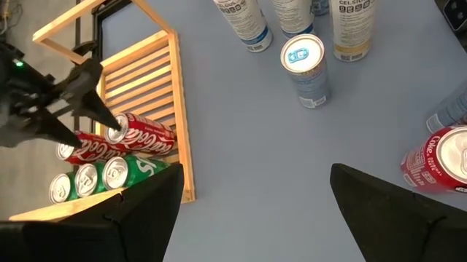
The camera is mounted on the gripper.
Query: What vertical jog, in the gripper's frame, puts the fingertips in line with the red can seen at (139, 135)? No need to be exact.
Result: It's 82 mm down in the gripper's frame.
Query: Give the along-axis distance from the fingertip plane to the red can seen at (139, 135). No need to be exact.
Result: Something like 270 mm.
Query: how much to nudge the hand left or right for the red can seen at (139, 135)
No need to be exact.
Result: About 172 mm left.
